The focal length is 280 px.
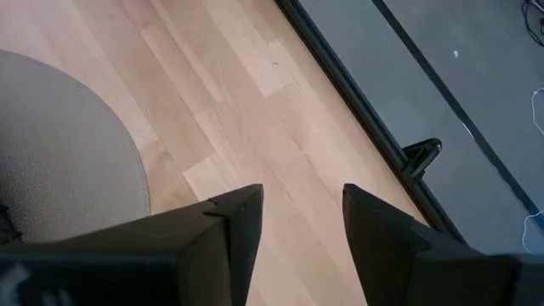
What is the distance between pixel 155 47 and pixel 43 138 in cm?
16.2

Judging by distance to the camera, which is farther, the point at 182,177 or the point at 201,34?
the point at 201,34

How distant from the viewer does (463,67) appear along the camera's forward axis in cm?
121.3

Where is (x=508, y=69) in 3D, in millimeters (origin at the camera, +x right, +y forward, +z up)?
(1132, 1298, 397)

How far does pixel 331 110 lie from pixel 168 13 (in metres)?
0.258

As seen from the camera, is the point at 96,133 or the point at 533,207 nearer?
the point at 96,133

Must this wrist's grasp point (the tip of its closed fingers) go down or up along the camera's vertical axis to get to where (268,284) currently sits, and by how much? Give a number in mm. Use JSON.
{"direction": "down", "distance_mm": 134}

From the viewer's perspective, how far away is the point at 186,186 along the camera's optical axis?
1.041 feet

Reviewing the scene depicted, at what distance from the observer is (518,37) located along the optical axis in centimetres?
137.3

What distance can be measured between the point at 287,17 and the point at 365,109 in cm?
18.0

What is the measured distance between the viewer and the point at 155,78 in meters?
0.337

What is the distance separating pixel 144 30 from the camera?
0.348m

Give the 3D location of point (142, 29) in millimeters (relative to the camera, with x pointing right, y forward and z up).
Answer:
(-165, 348, 157)

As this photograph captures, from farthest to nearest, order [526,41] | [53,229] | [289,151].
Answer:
[526,41]
[289,151]
[53,229]

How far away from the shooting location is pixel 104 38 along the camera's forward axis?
332mm

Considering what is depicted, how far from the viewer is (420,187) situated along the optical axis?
0.384 metres

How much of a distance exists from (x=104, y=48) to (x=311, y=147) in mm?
286

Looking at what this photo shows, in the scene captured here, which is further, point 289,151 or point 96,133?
point 289,151

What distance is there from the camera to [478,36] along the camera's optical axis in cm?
128.8

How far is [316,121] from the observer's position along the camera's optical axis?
38.5 centimetres

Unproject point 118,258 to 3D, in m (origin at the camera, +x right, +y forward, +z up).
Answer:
(-0.020, 0.035, -0.014)

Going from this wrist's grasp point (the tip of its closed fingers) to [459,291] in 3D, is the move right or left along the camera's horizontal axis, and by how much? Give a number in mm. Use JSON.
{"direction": "right", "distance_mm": 22}

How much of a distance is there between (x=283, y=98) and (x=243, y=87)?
0.057m

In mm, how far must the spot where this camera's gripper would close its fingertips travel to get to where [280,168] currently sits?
244

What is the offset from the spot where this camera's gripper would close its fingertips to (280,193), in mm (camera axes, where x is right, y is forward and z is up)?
(1, 237, -33)

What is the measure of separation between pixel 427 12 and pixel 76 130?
1.436m

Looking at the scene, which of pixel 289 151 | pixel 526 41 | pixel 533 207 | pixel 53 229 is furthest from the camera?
pixel 526 41
